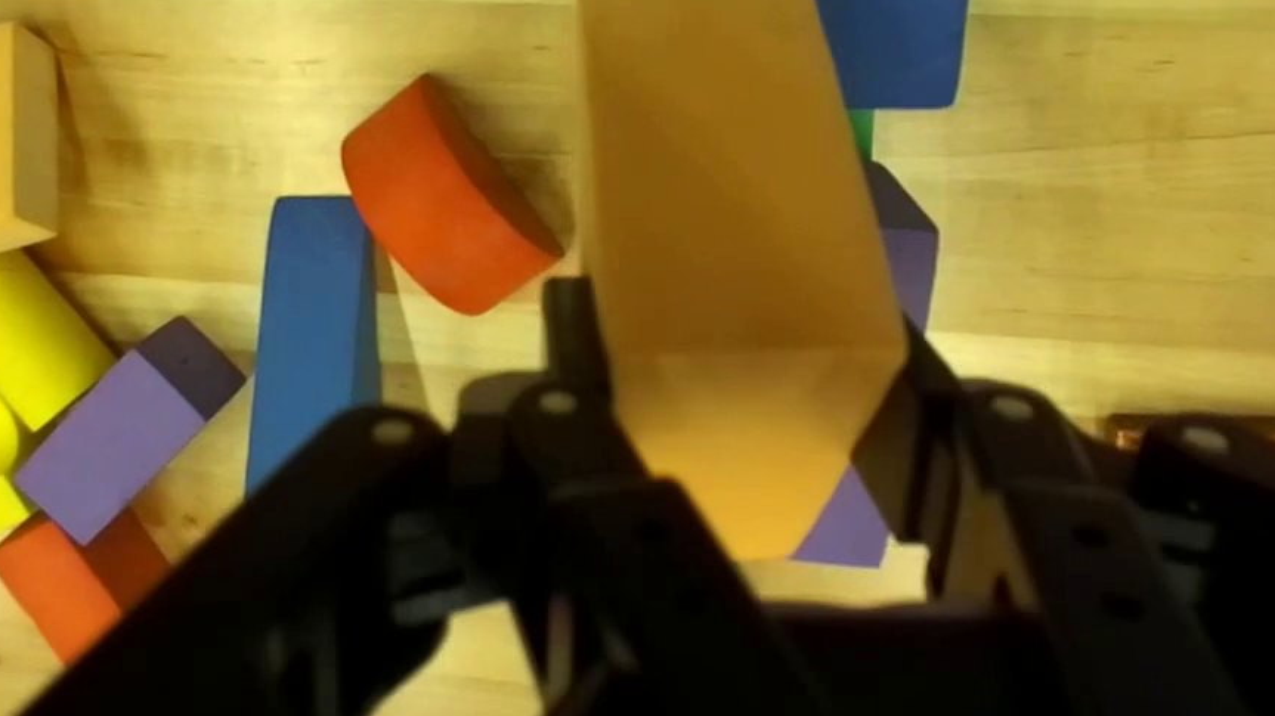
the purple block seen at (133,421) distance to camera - 38.0 centimeters
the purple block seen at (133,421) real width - 3.7 centimeters
